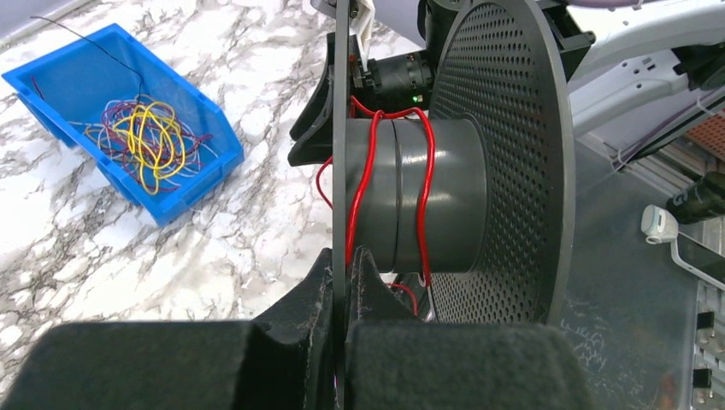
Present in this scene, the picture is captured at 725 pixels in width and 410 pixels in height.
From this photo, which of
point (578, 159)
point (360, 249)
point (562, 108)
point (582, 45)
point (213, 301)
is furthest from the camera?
point (578, 159)

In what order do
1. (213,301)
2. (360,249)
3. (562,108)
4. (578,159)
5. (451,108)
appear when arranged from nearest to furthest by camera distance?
1. (562,108)
2. (360,249)
3. (451,108)
4. (213,301)
5. (578,159)

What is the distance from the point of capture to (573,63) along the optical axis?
1.113 feet

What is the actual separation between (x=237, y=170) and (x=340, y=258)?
0.520 metres

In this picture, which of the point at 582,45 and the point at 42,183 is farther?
the point at 42,183

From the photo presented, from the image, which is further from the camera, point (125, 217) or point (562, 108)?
point (125, 217)

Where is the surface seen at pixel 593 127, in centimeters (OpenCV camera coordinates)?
(30.8, -11.0, 49.6)

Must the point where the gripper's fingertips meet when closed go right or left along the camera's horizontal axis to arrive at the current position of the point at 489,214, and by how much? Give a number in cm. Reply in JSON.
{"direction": "right", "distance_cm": 5.7}

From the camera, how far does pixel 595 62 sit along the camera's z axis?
357mm

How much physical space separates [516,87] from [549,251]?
0.199ft

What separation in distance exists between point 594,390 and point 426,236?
0.585m

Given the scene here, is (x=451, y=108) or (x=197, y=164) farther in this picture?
(x=197, y=164)

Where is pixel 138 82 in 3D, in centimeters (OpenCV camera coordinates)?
(-35.4, -19.7, 57.0)

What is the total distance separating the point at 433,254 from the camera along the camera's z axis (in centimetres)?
16.3

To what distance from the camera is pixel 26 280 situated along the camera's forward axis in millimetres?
452

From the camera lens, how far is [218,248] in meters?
0.524

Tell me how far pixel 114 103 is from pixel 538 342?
684 mm

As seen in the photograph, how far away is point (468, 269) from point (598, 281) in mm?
617

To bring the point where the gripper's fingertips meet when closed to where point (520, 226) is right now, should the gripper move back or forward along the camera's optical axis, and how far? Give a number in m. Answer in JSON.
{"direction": "back", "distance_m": 0.022}

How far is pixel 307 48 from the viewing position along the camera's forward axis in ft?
2.389

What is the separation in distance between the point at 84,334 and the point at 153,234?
21.58 inches

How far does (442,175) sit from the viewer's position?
154 mm

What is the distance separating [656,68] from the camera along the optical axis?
43.4 cm

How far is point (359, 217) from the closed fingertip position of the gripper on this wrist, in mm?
17

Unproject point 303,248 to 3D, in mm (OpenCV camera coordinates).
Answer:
(-93, 58, 554)

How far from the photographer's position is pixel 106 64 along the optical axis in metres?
0.521

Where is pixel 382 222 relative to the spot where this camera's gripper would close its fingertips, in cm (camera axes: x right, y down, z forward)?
(1.4, -1.3, 0.4)
